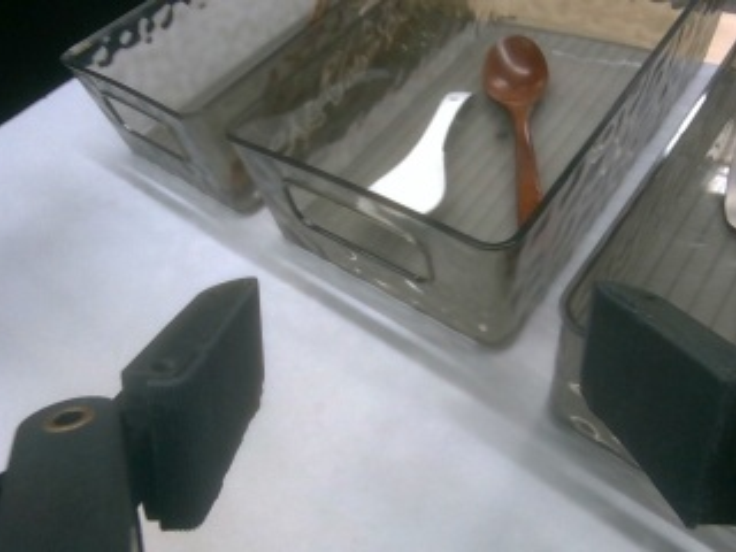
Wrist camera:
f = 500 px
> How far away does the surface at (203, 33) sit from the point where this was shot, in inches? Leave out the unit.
15.6
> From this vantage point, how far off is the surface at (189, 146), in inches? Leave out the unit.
11.1
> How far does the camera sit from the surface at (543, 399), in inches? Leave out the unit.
8.3
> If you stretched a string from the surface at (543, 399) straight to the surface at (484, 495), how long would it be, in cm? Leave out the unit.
4.8
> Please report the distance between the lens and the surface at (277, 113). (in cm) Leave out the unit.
27.8
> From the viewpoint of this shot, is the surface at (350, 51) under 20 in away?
yes
